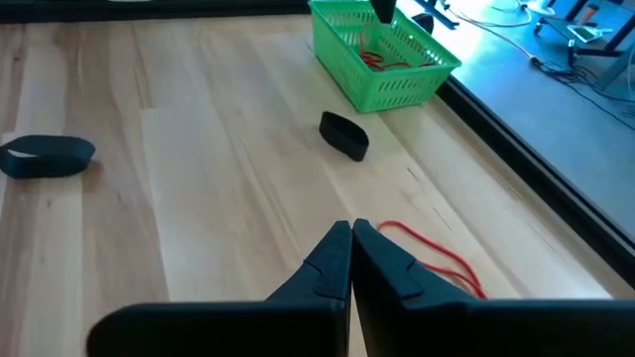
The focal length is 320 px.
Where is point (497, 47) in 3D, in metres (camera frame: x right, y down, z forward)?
(1.422, -1.076, 2.613)

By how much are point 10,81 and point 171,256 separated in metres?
0.240

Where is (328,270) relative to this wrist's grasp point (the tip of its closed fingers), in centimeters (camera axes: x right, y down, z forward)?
(-0.9, 0.1, -4.0)

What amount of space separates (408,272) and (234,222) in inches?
7.15

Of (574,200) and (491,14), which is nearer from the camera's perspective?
(574,200)

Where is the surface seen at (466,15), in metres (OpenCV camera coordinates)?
(1.327, -1.513, 2.962)

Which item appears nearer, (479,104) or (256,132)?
(256,132)

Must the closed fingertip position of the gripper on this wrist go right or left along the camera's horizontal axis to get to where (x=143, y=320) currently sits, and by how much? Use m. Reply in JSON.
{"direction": "left", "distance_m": 0.030}

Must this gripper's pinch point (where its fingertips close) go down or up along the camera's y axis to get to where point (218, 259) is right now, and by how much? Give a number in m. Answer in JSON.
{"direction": "down", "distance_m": 0.034}

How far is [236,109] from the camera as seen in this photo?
0.310 m

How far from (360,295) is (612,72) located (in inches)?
131.14

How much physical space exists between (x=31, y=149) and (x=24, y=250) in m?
0.070

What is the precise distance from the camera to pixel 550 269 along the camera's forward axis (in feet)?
0.814

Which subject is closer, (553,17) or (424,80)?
(424,80)

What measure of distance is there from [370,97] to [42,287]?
28.3 cm

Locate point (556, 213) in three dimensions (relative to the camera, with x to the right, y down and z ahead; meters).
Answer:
(0.210, 0.032, 0.288)

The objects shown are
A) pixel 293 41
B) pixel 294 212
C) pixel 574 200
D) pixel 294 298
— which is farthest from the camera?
pixel 293 41

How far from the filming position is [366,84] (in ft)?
0.989

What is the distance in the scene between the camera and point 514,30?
2899 millimetres

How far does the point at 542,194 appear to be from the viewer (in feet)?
0.974

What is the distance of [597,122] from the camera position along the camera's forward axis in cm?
209.7

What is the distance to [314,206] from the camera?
251 millimetres

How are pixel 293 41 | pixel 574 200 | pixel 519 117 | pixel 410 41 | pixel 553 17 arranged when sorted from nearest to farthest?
pixel 574 200, pixel 410 41, pixel 293 41, pixel 519 117, pixel 553 17

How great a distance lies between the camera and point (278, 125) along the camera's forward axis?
30.5cm

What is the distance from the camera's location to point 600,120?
6.963 ft

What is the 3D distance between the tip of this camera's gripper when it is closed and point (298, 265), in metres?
0.119

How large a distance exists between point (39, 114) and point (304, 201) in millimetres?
234
